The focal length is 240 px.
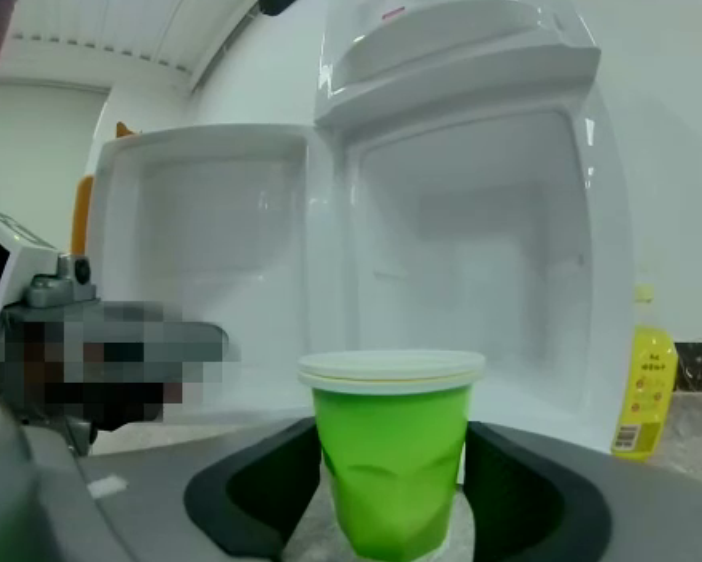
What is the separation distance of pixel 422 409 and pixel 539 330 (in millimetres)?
312

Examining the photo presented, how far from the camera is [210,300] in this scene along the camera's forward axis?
277mm

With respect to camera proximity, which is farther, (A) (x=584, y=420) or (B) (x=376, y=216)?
(B) (x=376, y=216)

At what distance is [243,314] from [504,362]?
0.358 metres

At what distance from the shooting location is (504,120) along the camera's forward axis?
0.185m

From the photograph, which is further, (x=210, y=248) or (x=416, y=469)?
(x=210, y=248)

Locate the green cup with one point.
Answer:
(395, 449)

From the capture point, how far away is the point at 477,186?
1.043 ft

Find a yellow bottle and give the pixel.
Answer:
(637, 375)

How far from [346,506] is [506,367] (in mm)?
316

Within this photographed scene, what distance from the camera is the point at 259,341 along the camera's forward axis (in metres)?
0.282

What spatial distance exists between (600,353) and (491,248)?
0.222 m

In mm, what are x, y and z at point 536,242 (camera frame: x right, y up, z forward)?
(253, 60, 274)

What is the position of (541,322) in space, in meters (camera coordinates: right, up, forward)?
(0.258, -0.053, 0.263)

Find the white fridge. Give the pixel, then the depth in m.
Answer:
(462, 224), 0.344 m

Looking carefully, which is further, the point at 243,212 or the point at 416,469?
the point at 243,212

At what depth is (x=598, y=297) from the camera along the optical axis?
12.5cm

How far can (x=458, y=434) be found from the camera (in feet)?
0.225

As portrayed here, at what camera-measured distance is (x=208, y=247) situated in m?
0.280

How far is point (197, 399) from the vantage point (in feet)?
0.860
